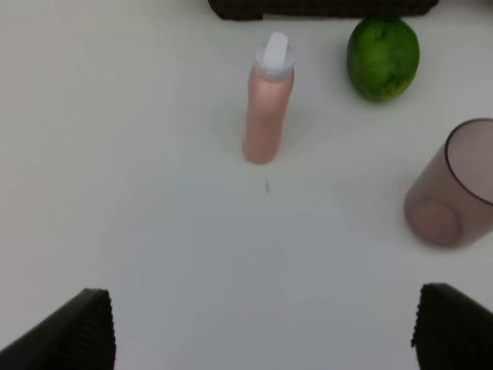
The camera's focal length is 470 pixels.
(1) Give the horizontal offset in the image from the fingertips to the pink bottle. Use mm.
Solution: right by 12 mm
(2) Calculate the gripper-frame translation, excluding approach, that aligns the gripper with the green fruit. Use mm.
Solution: right by 110 mm, up by 31 mm
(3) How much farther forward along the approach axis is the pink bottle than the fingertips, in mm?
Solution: 216 mm
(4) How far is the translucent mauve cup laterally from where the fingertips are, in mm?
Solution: right by 127 mm
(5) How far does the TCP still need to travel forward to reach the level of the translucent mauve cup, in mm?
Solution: 175 mm
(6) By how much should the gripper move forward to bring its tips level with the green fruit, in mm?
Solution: 305 mm
